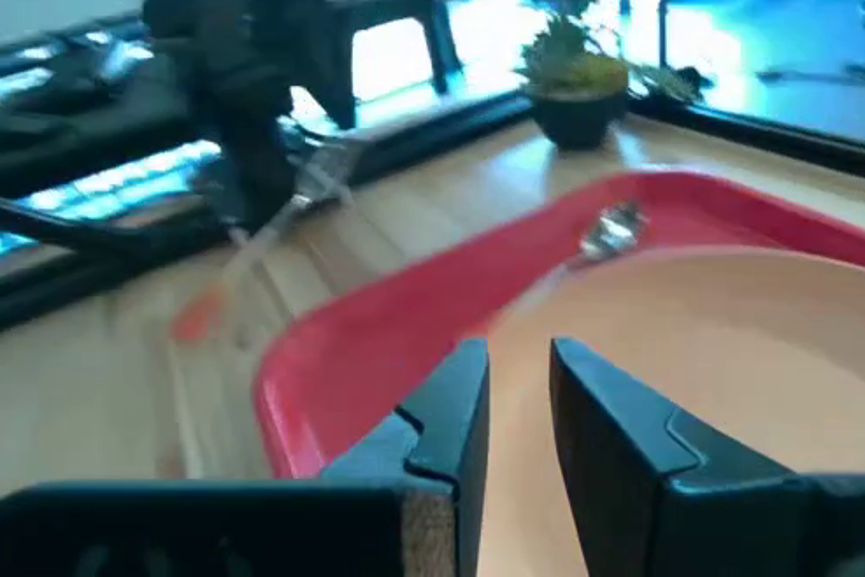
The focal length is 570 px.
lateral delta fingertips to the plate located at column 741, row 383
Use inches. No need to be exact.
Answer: right: 5
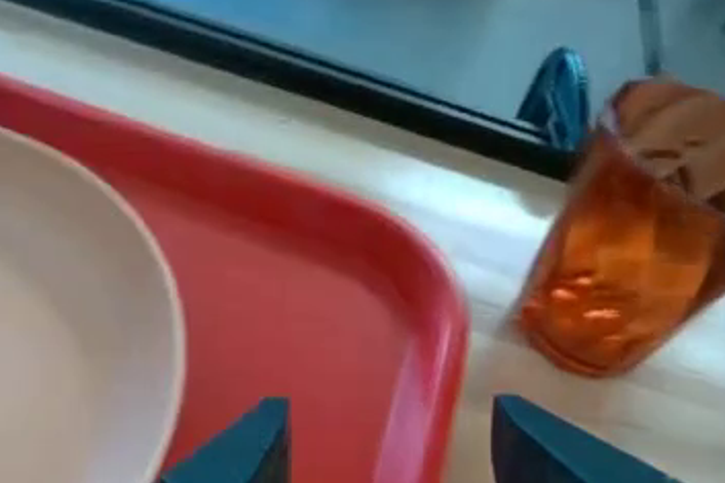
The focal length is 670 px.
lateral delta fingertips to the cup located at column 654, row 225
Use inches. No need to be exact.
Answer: right: 4
